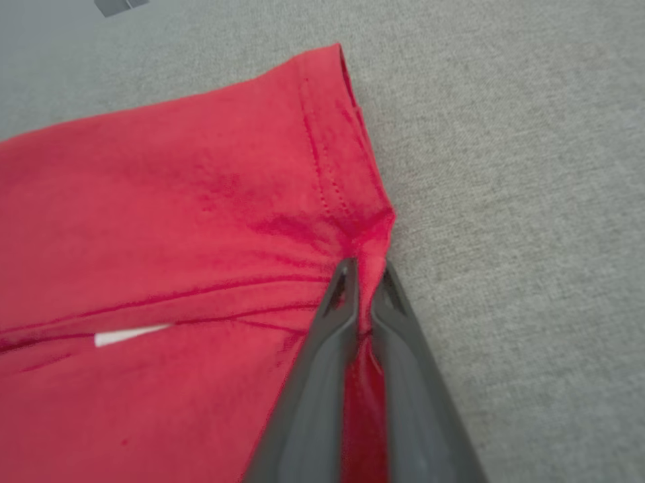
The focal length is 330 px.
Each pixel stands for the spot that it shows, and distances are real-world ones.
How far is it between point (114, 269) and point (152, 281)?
0.015m

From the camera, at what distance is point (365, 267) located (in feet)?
0.304

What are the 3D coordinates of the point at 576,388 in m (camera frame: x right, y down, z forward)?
(0.059, 0.034, 0.071)

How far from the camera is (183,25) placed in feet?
0.646

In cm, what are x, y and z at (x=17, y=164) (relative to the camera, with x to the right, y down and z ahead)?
(-11.2, -2.9, 12.7)

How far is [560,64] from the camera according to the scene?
116 millimetres

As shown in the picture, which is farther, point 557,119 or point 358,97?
point 358,97

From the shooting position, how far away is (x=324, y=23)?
16.2cm

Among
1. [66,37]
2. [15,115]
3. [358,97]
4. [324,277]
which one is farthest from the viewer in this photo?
[66,37]

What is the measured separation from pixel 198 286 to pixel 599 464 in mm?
108

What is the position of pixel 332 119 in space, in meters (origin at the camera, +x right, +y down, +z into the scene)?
(0.004, -0.039, 0.107)

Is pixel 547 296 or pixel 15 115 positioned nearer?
pixel 547 296

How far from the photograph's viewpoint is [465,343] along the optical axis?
0.080 meters

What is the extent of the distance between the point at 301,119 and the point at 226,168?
0.030 meters

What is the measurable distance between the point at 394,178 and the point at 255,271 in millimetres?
53

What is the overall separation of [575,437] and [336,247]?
0.074 meters

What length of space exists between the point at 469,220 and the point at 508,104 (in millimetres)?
51

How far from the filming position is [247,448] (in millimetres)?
81

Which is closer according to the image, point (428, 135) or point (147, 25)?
point (428, 135)

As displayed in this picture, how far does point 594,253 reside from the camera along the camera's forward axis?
0.082 meters

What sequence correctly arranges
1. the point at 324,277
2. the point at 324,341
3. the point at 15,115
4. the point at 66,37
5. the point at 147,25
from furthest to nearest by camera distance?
the point at 66,37
the point at 147,25
the point at 15,115
the point at 324,277
the point at 324,341

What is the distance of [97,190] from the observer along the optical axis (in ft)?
0.396

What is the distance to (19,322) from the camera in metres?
0.105
